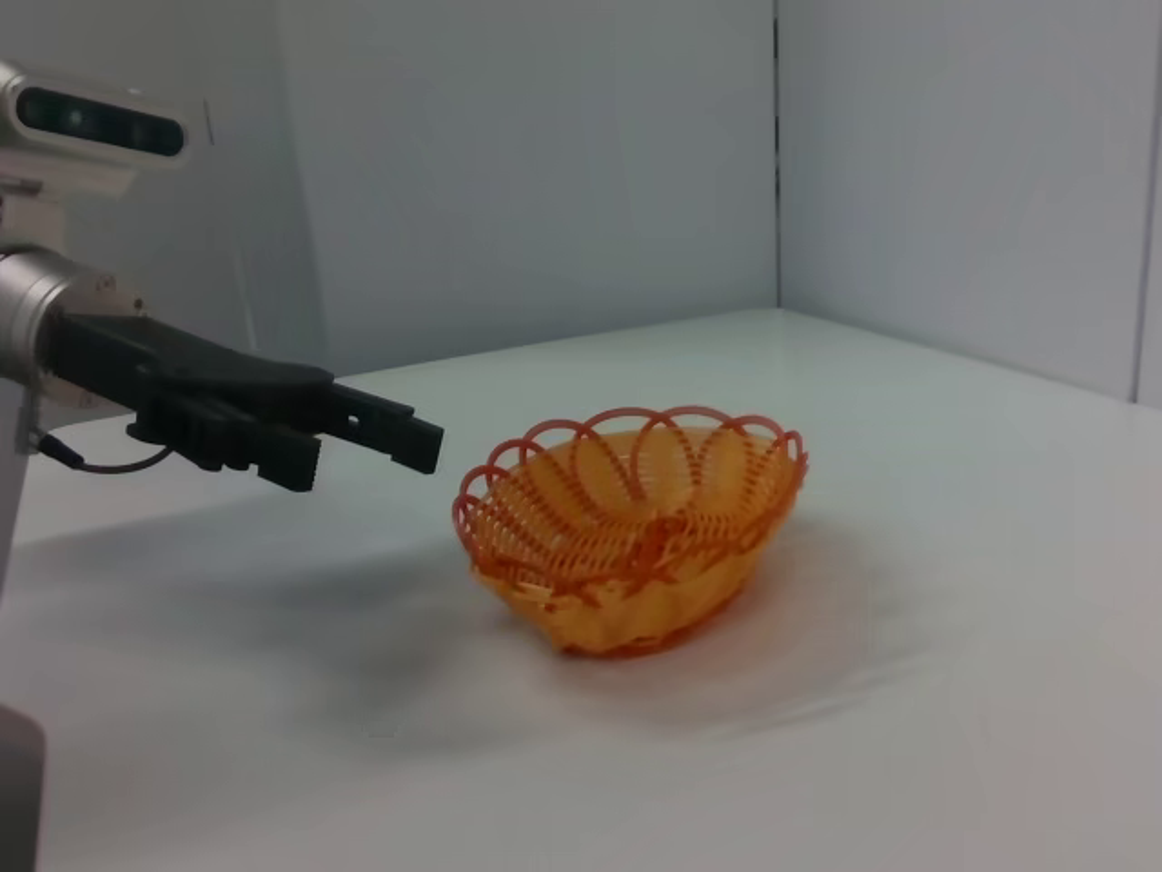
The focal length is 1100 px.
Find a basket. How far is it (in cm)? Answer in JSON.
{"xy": [614, 536], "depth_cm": 47.2}
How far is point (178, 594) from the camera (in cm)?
48.7
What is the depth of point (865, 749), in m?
0.339
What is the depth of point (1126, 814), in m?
0.302
